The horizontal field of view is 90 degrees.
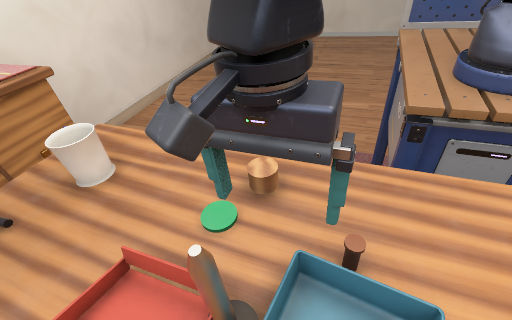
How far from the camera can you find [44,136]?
1153 mm

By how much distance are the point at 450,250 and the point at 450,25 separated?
0.878 m

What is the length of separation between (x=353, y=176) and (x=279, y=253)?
0.216 meters

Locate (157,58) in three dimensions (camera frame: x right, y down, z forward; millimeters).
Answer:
(-1025, -1057, 2677)

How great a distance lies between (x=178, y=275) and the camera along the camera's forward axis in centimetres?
33.1

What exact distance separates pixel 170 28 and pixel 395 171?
2957 mm

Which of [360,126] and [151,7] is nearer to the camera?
[360,126]

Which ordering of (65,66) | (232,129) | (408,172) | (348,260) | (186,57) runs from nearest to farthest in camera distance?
(232,129) → (348,260) → (408,172) → (65,66) → (186,57)

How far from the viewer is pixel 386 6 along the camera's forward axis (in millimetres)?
3642

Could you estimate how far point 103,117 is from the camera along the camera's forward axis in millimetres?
2213

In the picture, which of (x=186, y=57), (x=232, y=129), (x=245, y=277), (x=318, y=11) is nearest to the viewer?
(x=318, y=11)

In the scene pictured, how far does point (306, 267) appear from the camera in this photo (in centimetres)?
33.9

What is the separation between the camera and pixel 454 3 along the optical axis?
84.6 centimetres

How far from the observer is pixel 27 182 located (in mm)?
582

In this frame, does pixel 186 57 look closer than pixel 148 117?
No

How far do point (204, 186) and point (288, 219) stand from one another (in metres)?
0.184

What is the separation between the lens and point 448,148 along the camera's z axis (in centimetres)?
57.9

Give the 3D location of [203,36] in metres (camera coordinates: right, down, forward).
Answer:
(-0.684, -1.609, 3.351)

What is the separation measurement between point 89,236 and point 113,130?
0.376m

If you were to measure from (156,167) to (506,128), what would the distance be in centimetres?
72.9

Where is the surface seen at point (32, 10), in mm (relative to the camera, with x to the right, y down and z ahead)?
(-1424, -953, 1639)

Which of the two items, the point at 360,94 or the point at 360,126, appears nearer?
the point at 360,126

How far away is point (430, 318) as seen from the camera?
274 mm
